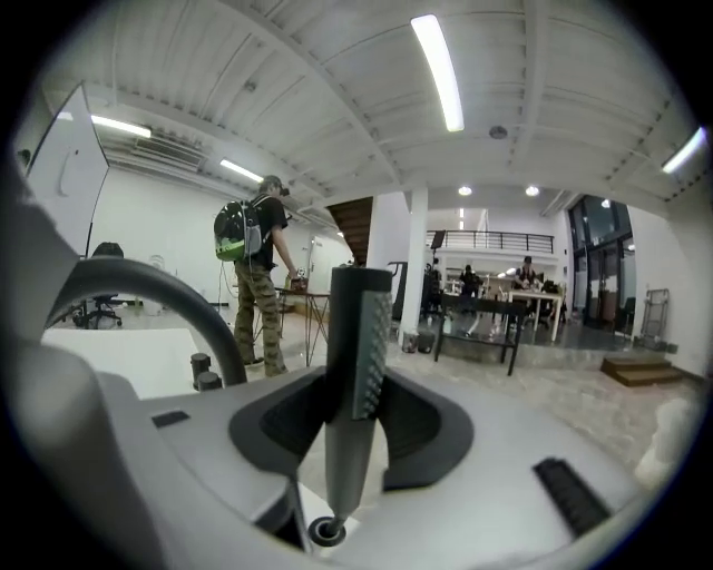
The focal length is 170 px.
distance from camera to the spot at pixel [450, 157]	1.96 metres.
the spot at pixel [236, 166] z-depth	2.05 metres.
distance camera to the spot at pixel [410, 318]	2.36 metres.
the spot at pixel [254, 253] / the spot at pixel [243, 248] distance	0.10 metres.
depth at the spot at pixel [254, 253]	1.16 metres.
